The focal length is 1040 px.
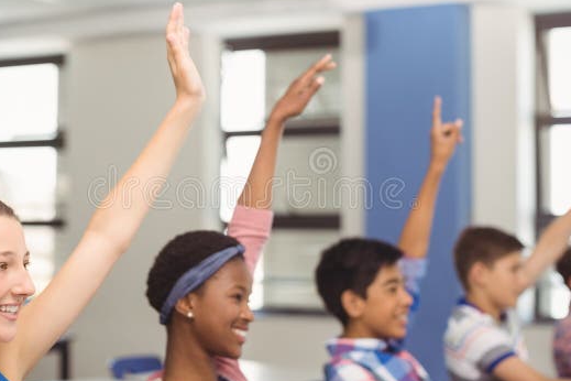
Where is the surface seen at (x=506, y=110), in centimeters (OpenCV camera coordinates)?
(120, -43, 566)

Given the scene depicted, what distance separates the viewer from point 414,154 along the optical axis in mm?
5690

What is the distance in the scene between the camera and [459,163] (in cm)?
557

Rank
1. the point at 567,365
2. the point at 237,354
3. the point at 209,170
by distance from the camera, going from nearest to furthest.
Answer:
1. the point at 237,354
2. the point at 567,365
3. the point at 209,170

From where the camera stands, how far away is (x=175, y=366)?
2.20 metres

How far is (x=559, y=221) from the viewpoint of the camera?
11.6 ft

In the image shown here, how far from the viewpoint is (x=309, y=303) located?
6.40m

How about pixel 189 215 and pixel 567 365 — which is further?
pixel 189 215

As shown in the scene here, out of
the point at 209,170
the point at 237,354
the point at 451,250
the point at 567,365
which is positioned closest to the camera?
the point at 237,354

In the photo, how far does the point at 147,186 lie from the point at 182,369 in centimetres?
62

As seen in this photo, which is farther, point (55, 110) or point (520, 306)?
point (55, 110)

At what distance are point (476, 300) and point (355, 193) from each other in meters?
2.70

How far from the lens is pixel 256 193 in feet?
8.26

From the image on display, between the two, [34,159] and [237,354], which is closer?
[237,354]

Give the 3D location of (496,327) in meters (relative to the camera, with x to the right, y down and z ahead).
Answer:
(0.66, 0.43, 3.26)

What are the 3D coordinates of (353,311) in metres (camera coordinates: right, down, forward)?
(0.18, 0.31, 2.71)

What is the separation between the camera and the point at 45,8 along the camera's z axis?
6.45m

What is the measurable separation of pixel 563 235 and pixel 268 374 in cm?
145

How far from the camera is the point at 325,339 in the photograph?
6.17m

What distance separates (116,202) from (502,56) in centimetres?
430

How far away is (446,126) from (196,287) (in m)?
1.30

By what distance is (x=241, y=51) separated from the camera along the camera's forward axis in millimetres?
6593

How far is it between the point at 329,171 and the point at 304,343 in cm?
105
